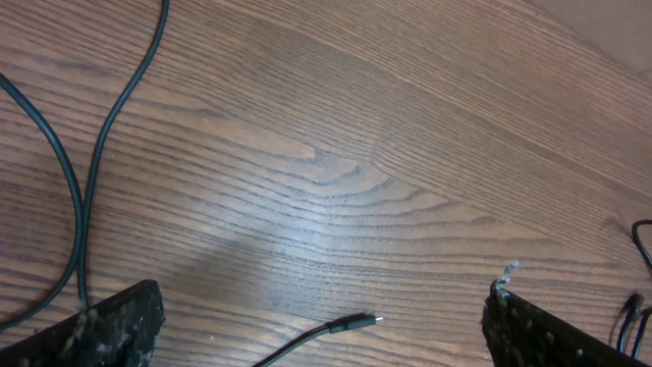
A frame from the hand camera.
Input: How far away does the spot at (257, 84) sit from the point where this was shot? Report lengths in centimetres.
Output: 24.7cm
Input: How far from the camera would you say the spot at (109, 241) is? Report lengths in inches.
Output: 7.9in
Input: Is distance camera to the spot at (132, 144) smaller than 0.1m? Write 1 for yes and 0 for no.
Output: 0
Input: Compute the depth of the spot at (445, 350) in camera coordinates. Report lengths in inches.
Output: 10.8in
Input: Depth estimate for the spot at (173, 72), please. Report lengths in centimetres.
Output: 22.7cm
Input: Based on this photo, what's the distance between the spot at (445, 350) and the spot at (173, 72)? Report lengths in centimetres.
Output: 30.0cm
